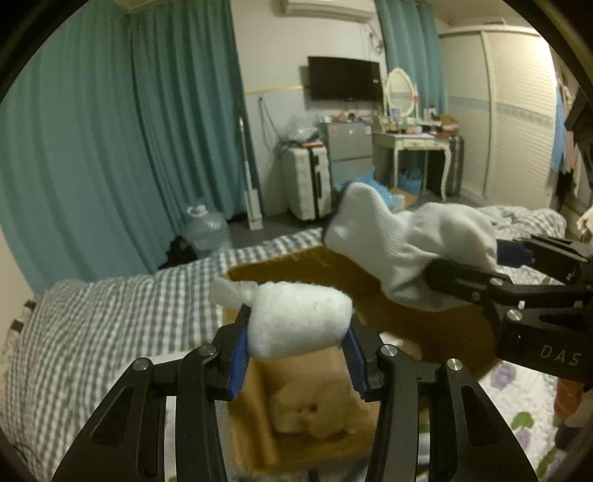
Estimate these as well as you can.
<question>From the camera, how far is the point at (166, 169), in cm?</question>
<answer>About 168.1 centimetres</answer>
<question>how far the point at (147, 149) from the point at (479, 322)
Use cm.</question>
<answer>About 213.8 centimetres</answer>
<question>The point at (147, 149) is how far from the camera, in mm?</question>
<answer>About 1497 millimetres</answer>
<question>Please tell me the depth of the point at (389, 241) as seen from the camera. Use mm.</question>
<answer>About 132 millimetres</answer>
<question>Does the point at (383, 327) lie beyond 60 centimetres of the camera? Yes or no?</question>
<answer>No</answer>
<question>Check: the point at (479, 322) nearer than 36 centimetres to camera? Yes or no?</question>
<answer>Yes</answer>
